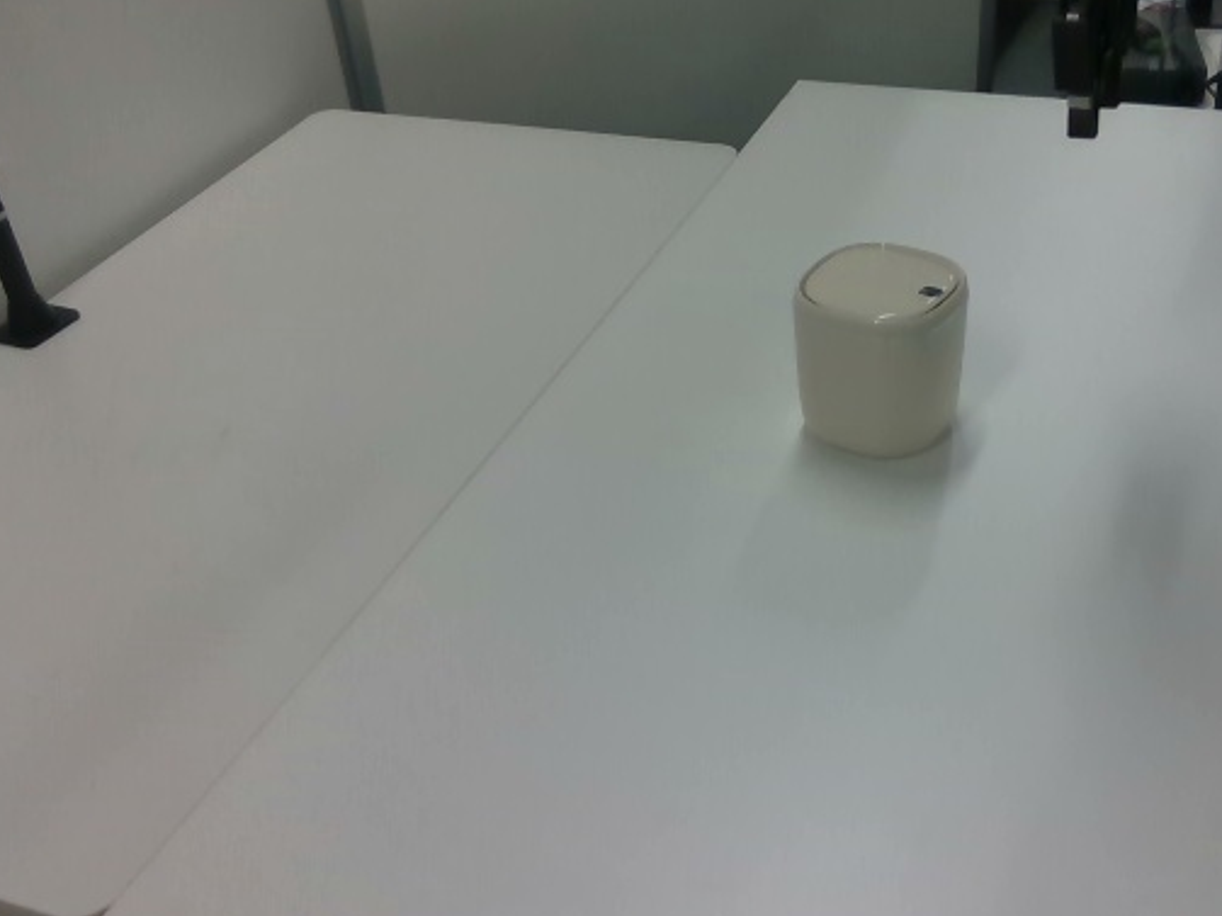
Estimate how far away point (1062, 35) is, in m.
1.019
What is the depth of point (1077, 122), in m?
1.078
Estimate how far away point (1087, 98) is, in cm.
106.3
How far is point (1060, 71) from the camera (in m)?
1.039
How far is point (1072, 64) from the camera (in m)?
1.031
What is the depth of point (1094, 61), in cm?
105.2
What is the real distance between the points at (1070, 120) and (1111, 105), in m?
0.071
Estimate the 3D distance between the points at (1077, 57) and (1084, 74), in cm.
1.4
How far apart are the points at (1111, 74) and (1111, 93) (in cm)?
1.5
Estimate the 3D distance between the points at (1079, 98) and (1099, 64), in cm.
2.7
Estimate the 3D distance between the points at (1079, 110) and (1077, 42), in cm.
6.6
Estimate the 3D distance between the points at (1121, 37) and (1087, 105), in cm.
6.9
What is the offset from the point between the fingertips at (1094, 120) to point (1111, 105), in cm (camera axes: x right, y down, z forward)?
1.7, -1.5, 1.6
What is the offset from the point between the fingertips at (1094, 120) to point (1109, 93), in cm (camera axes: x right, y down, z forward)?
1.4, -2.3, 1.1
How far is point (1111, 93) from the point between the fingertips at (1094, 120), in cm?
2.9
